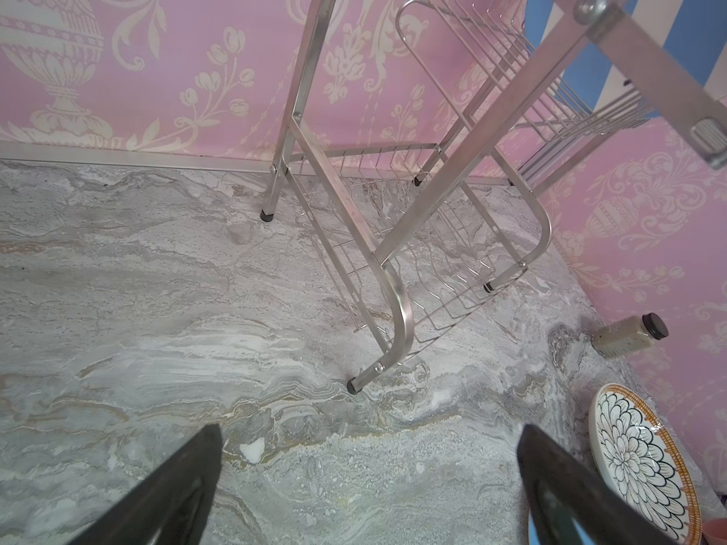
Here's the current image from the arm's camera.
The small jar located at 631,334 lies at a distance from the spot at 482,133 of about 0.59 meters.
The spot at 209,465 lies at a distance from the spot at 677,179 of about 0.85 meters.
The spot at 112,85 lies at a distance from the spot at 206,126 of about 0.09 meters.
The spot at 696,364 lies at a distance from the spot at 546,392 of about 0.38 meters.
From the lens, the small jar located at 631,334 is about 0.54 meters away.
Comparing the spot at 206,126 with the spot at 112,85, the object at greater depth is the spot at 206,126.
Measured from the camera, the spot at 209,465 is 0.09 meters away.
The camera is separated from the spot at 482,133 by 0.16 meters.
